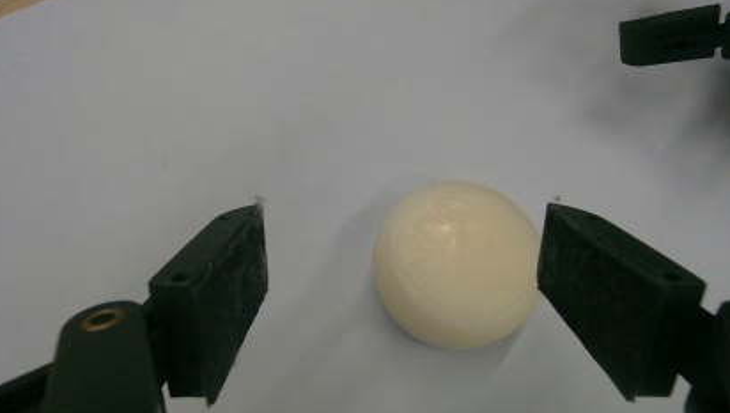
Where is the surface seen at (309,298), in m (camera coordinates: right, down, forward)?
(-0.025, 0.041, 0.170)

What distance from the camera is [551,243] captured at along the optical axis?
0.094 metres

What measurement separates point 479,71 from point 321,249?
156 millimetres

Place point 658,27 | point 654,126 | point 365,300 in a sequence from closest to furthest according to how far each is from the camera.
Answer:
1. point 365,300
2. point 658,27
3. point 654,126

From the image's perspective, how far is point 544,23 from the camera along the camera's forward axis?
0.273 m

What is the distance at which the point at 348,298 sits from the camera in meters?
0.170

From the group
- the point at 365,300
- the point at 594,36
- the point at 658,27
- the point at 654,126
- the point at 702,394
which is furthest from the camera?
the point at 594,36

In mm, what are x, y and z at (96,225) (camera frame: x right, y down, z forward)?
(-132, 10, 188)

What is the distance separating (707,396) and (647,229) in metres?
0.156

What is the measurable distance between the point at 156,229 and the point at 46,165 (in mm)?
80

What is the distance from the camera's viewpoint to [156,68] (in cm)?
24.5

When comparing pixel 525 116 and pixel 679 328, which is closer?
pixel 679 328

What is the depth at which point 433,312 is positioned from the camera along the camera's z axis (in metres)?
0.137

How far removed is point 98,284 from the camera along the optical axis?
17.3cm

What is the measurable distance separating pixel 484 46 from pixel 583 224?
0.682ft

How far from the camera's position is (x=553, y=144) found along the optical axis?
0.710 feet

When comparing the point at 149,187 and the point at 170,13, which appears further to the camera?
the point at 170,13

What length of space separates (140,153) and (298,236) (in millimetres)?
105

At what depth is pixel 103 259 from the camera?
0.179 metres

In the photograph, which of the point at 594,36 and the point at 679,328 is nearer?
the point at 679,328

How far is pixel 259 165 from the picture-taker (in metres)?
0.207

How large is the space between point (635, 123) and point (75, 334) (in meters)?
0.272

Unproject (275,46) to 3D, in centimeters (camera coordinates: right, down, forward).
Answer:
(-6.0, -10.7, 25.7)
